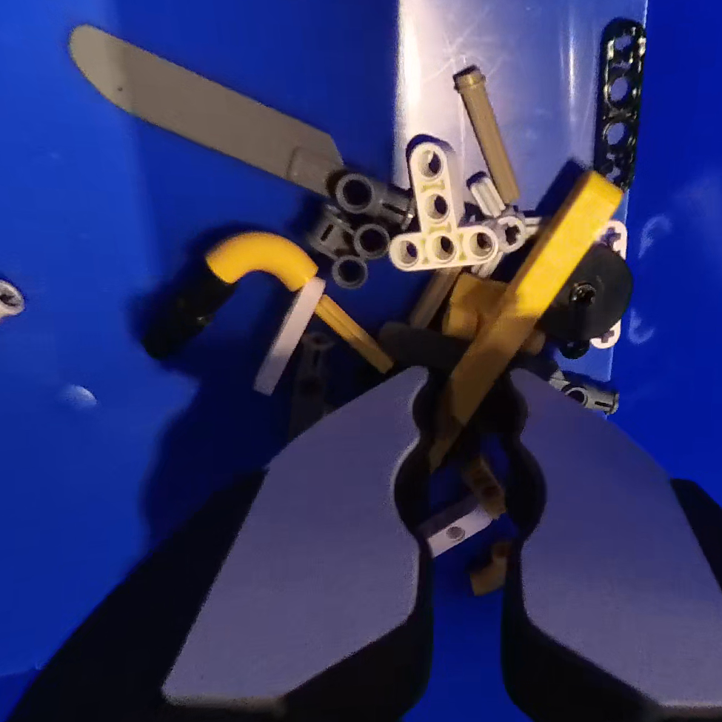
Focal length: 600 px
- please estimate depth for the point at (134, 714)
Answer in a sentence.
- In this image, the depth of the point at (134, 714) is roughly 6.3 centimetres.
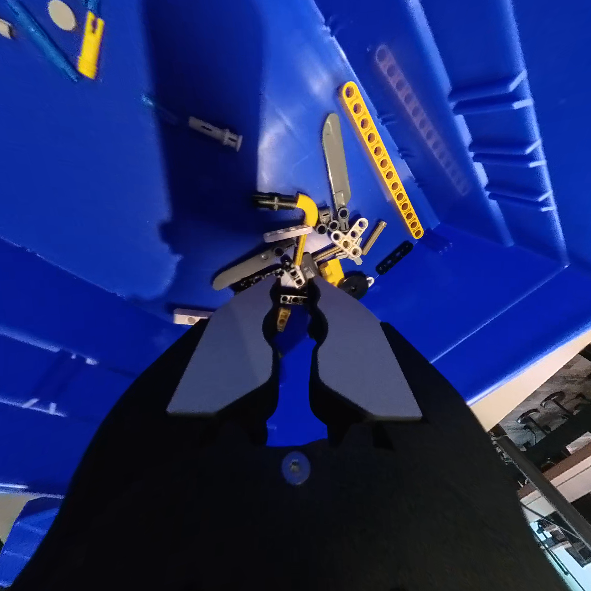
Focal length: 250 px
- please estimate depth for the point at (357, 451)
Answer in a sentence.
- In this image, the depth of the point at (357, 451) is roughly 5.3 centimetres.
